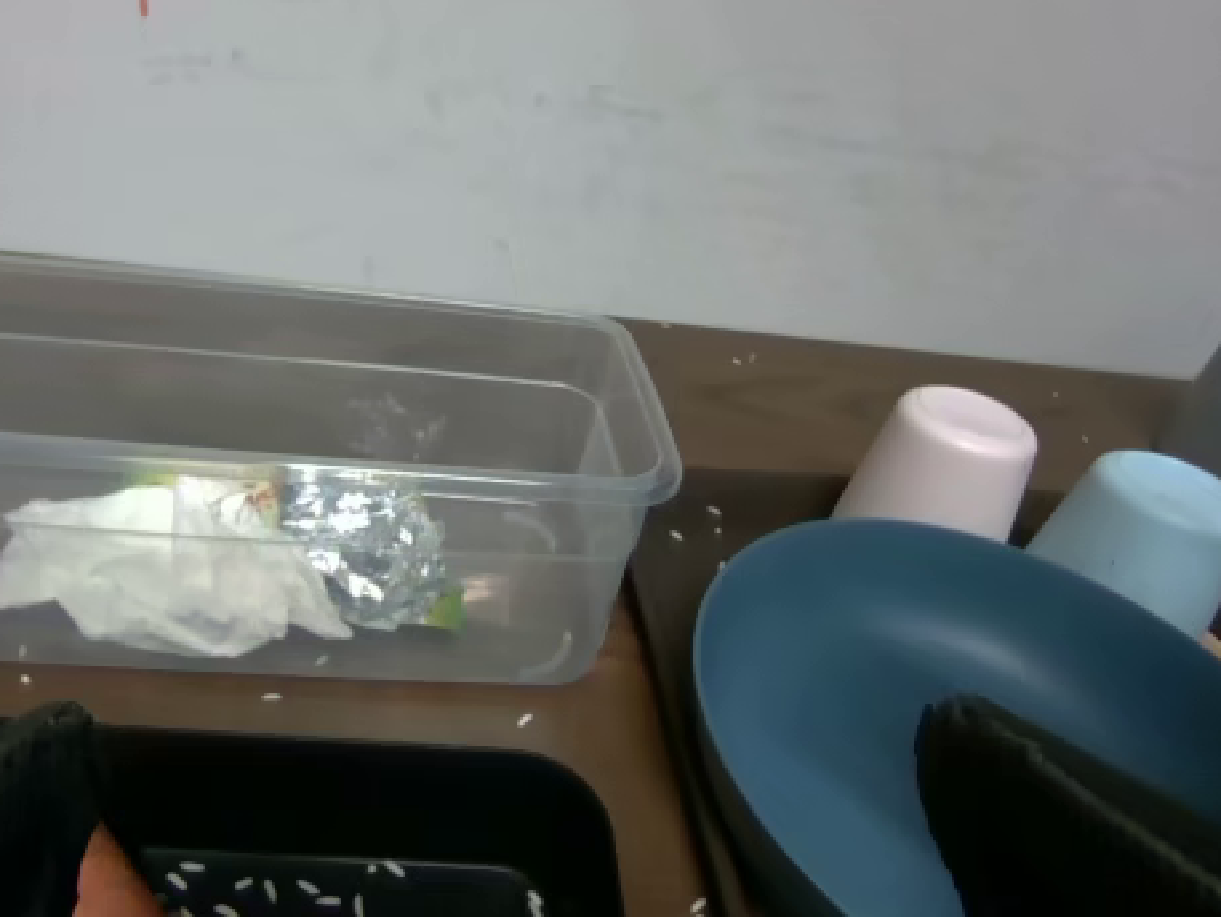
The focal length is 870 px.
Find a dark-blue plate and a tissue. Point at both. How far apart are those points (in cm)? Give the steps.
Dark-blue plate: pixel (937, 678), depth ≈ 33.6 cm
Tissue: pixel (150, 577), depth ≈ 27.2 cm
Difference in the image plane ≈ 28.4 cm
Depth difference = 33.6 - 27.2 = 6.4 cm
Straight-line distance = √(difference in the image plane² + depth difference²) = √(28.4² + 6.4²) = 29.1 cm
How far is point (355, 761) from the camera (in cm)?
23.3
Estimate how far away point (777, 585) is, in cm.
32.5
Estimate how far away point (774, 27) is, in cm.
52.0
